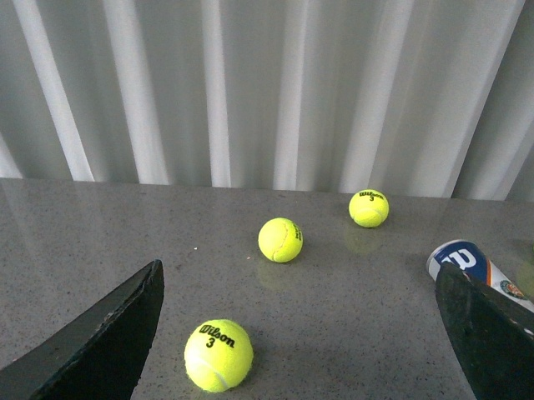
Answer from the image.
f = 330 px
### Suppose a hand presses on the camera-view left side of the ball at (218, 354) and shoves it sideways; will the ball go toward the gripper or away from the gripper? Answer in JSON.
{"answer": "toward the gripper"}

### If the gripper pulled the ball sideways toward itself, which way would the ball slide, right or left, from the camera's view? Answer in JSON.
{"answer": "right"}

